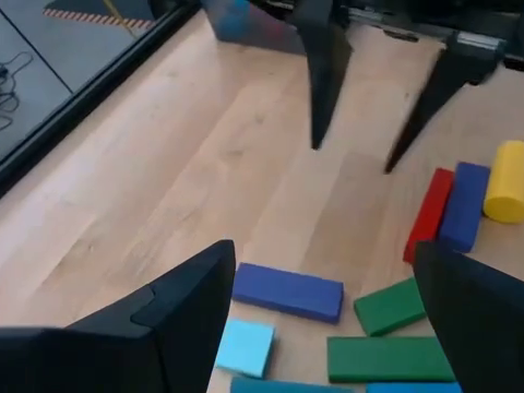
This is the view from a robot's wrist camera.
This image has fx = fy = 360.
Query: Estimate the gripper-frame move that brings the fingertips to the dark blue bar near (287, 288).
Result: 0.012 m to the left, 0.082 m down, 0.108 m forward.
